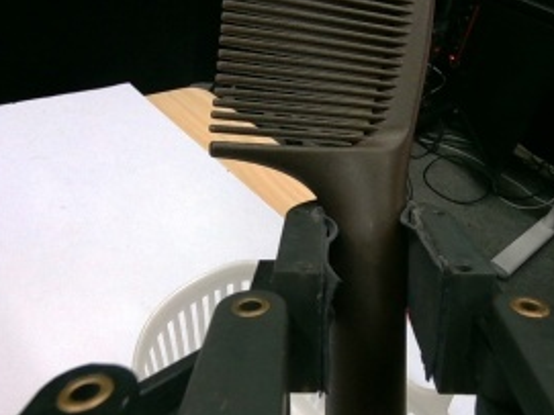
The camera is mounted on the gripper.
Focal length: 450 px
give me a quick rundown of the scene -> A black two-jaw gripper has a wide-toothed comb upright between its fingers, above a slotted basket. A large blank sheet covers much of a wooden table on the left. The background is dark, with loose cables on the floor to the right.
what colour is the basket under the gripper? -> White or off-white
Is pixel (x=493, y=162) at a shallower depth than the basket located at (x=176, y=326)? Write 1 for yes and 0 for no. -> 0
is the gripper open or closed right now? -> It's partly open, with its jaws on either side of the handle of a comb.
